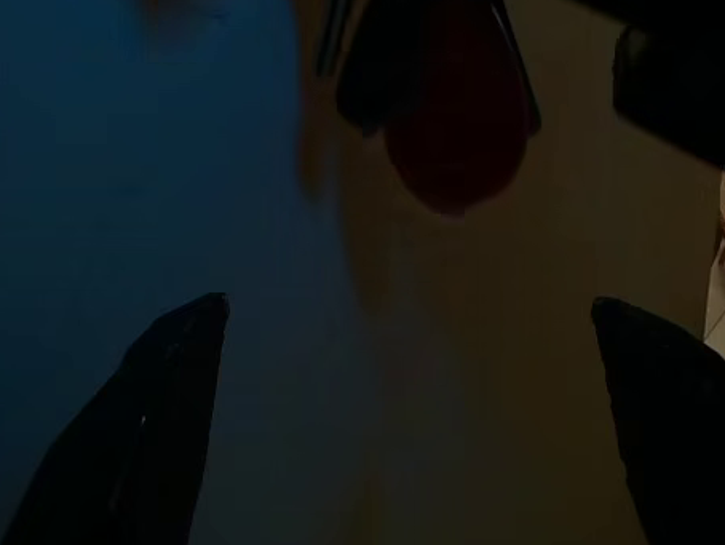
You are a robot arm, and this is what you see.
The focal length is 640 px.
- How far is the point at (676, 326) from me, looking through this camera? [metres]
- 0.095 metres
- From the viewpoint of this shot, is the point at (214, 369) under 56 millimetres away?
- no
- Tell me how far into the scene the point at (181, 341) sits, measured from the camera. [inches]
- 3.5 inches
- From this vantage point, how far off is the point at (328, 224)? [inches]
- 7.6 inches
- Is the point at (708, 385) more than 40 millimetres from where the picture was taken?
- yes
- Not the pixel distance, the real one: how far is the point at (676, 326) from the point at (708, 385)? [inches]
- 0.7 inches
